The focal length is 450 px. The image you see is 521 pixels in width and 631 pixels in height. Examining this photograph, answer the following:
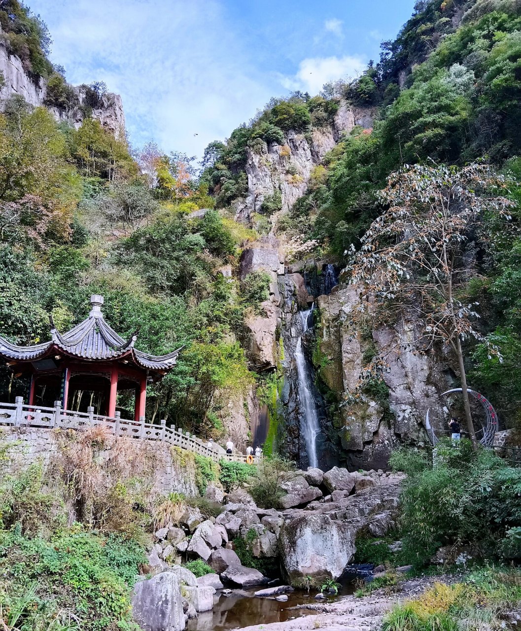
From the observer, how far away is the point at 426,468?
33.2 feet

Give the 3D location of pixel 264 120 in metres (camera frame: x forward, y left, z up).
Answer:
(45.22, -0.39, 19.44)

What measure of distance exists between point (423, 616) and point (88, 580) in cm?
529

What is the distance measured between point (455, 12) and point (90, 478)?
4636 cm

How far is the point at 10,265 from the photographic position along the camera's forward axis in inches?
699

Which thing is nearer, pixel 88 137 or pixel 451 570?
pixel 451 570

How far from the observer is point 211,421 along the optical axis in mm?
21625

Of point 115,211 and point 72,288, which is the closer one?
point 72,288

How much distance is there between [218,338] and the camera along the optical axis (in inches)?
937

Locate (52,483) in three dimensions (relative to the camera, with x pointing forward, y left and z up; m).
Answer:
(9.96, 4.56, -3.69)

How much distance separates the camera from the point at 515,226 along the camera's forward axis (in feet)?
50.2

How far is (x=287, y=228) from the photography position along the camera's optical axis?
121 feet

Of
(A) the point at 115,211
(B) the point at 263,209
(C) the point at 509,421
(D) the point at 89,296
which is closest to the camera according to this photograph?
(C) the point at 509,421

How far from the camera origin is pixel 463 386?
10453 mm

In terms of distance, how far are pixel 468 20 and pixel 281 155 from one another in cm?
1711

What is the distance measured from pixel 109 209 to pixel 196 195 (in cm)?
825

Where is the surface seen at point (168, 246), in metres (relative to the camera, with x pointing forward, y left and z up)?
(27.23, 5.51, 4.16)

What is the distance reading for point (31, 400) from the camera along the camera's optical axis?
1440cm

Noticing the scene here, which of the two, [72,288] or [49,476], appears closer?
[49,476]

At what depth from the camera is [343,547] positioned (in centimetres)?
1107

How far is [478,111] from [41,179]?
2202 cm

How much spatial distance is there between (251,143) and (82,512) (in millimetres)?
38510

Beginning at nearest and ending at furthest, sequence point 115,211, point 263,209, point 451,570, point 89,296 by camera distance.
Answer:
point 451,570 < point 89,296 < point 115,211 < point 263,209
